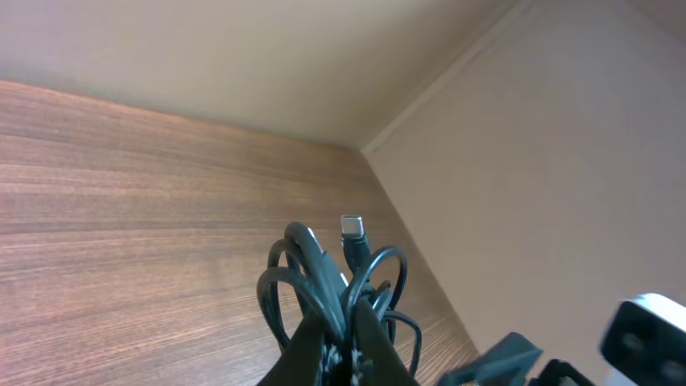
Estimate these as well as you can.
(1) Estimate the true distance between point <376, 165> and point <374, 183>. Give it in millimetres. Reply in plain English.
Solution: The direct distance between point <376, 165> and point <374, 183> works out to 74 millimetres.
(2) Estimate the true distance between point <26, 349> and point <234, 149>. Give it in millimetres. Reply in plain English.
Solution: The direct distance between point <26, 349> and point <234, 149> works out to 429 millimetres.
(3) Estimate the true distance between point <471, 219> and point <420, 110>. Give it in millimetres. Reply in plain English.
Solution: The direct distance between point <471, 219> and point <420, 110> works out to 320 millimetres.
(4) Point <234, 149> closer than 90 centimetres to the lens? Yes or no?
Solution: yes
